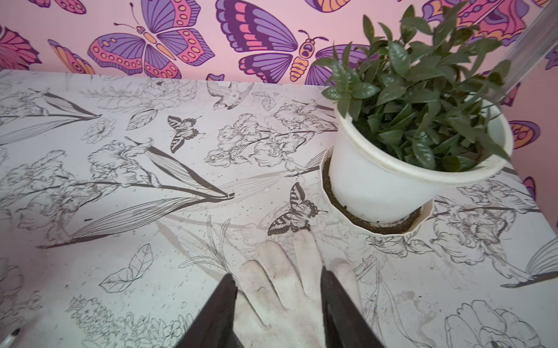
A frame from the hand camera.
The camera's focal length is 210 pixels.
Operator: For this image, determine the depth of the glove at pixel (303, 252). Measure in mm.
Robot: 270 millimeters
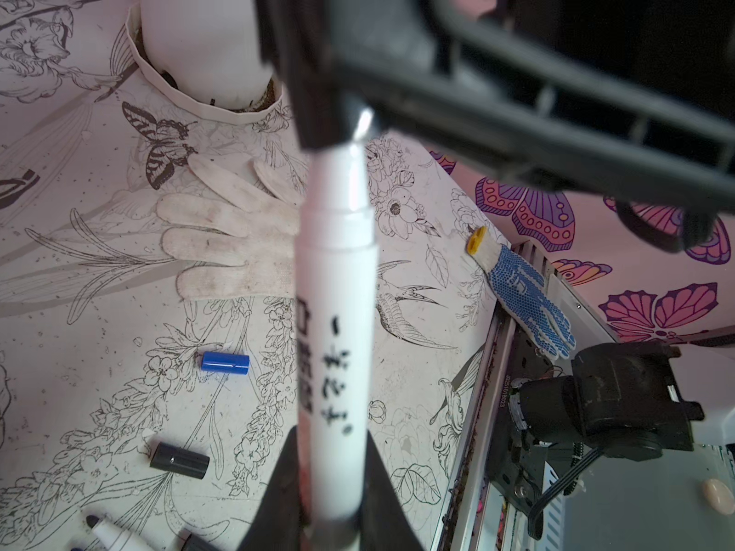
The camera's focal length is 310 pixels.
Operator: For this image, determine the depth of the loose black cap at pixel (181, 460). Measure in mm.
Robot: 186 millimeters
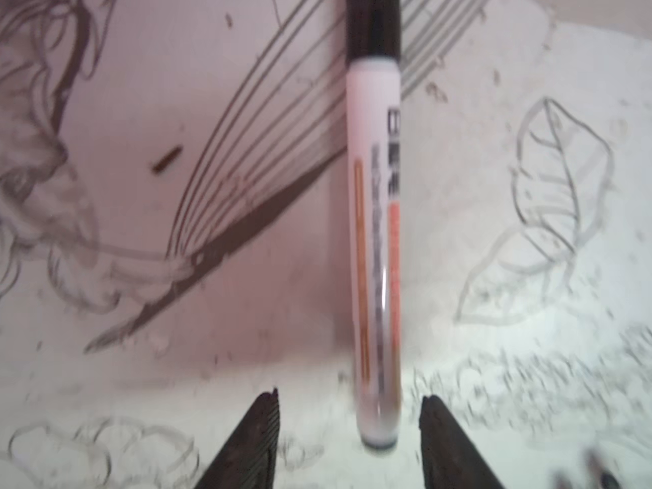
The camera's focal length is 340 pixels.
Operator: For this image, determine the depth of the capped pen at pixel (374, 239). Measure in mm.
Robot: 91 millimeters
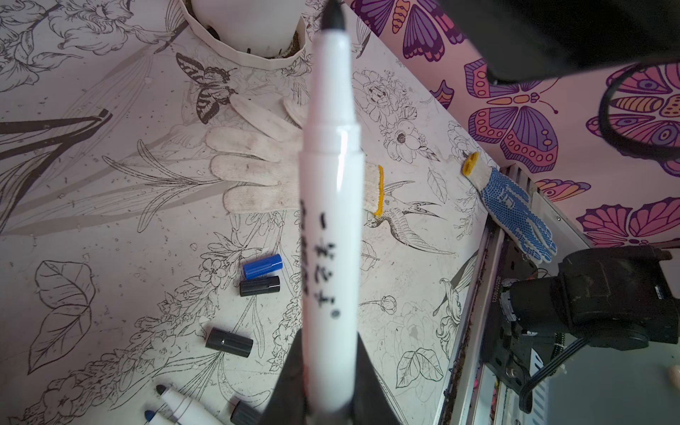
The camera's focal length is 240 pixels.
Operator: For this image, determine the depth of the pen at pixel (330, 176). Measure in mm.
Robot: 45 millimeters
